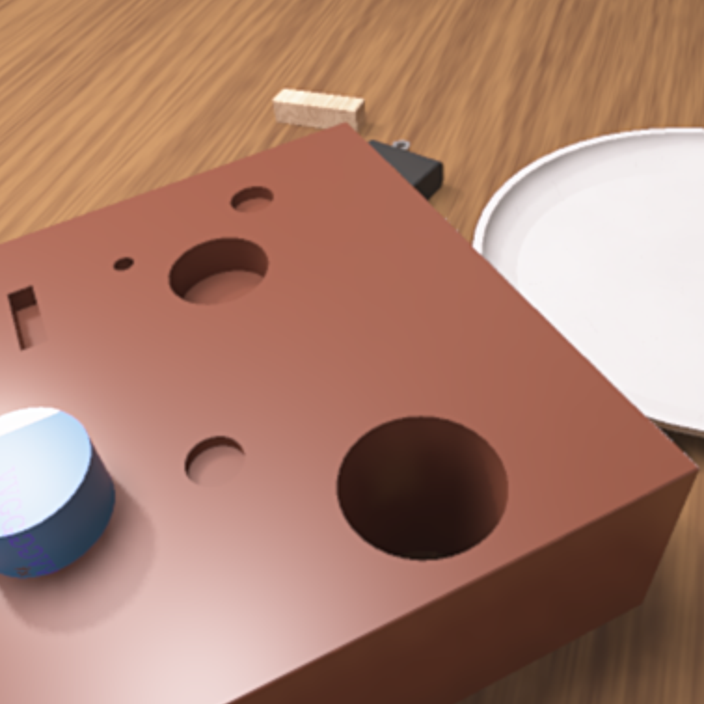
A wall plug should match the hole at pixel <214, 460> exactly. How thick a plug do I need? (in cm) approx. 1.7 centimetres
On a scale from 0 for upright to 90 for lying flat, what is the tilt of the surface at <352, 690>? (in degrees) approx. 0 degrees
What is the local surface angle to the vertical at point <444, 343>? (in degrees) approx. 90 degrees
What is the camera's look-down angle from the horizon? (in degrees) approx. 47 degrees
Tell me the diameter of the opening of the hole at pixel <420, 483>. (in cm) approx. 4.5 centimetres
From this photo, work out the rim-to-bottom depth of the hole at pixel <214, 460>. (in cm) approx. 0.5 centimetres
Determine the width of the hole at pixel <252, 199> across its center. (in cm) approx. 1.7 centimetres
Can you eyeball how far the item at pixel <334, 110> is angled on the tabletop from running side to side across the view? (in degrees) approx. 24 degrees
